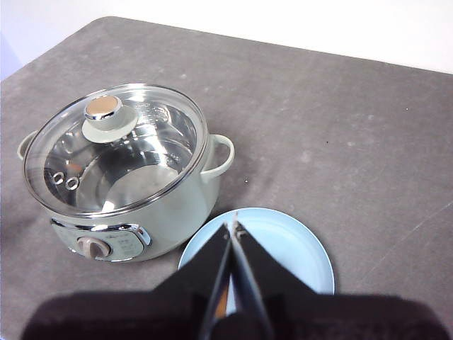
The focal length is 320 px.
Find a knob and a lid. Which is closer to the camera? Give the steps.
Knob: at (93, 248), depth: about 38.8 cm
Lid: at (106, 175), depth: about 52.3 cm
Depths: 38.8 < 52.3
Closer: knob
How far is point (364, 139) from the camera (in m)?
0.572
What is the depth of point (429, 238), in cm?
44.4
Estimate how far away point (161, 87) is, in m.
0.485
